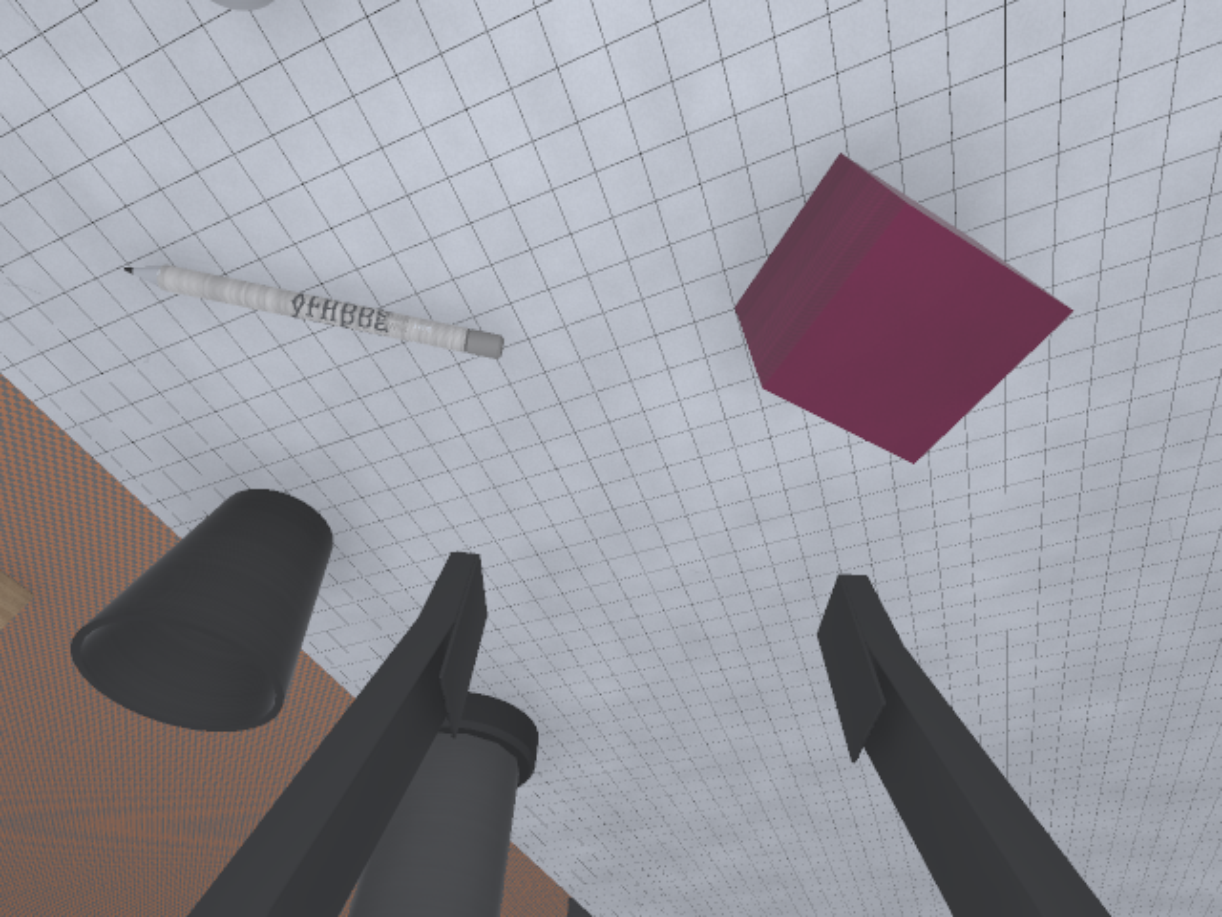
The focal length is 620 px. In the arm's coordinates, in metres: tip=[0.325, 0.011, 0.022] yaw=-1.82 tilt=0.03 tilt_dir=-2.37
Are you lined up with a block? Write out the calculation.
Block: at (886, 314)
Where the gripper would land: (645, 380)
Gap right in the picture: about 0.055 m
Gap up in the picture: about 0.052 m
Picture right, in the arm's axes = (cos(yaw), sin(yaw)) = (cos(-1.82), sin(-1.82)) = (-0.247, -0.969)
Picture up, in the arm's axes = (-sin(yaw), cos(yaw)) = (0.969, -0.247)
Move = gap right * picture right + gap up * picture up = 0.055 * (-0.247, -0.969) + 0.052 * (0.969, -0.247) = (0.037, -0.066) m
Target = tip + move = (0.325, 0.011) + (0.037, -0.066) = (0.362, -0.055) m
Length of the move = sqrt(0.037^2 + (-0.066)^2) = 0.076 m
Lined up (within 0.02 m)? 0.076 >= 0.02, so no
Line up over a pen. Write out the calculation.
Pen: at (321, 310)
Where the gripper would land: (645, 380)
Gap right in the picture: about -0.111 m
Gap up in the picture: about 0.025 m
Picture right, in the arm's axes = (cos(yaw), sin(yaw)) = (cos(-1.82), sin(-1.82)) = (-0.247, -0.969)
Picture up, in the arm's axes = (-sin(yaw), cos(yaw)) = (0.969, -0.247)
Move = gap right * picture right + gap up * picture up = -0.111 * (-0.247, -0.969) + 0.025 * (0.969, -0.247) = (0.052, 0.101) m
Target = tip + move = (0.325, 0.011) + (0.052, 0.101) = (0.377, 0.112) m
Length of the move = sqrt(0.052^2 + 0.101^2) = 0.114 m
Lined up already (within 0.02 m)? 0.114 >= 0.02, so no
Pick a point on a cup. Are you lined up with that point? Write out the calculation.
Cup: at (226, 597)
Where the gripper would land: (645, 380)
Gap right in the picture: about -0.143 m
Gap up in the picture: about -0.058 m
Picture right, in the arm's axes = (cos(yaw), sin(yaw)) = (cos(-1.82), sin(-1.82)) = (-0.247, -0.969)
Picture up, in the arm's axes = (-sin(yaw), cos(yaw)) = (0.969, -0.247)
Move = gap right * picture right + gap up * picture up = -0.143 * (-0.247, -0.969) + (-0.058) * (0.969, -0.247) = (-0.021, 0.153) m
Target = tip + move = (0.325, 0.011) + (-0.021, 0.153) = (0.304, 0.164) m
Length of the move = sqrt((-0.021)^2 + 0.153^2) = 0.154 m
Lined up (within 0.02 m)? 0.154 >= 0.02, so no
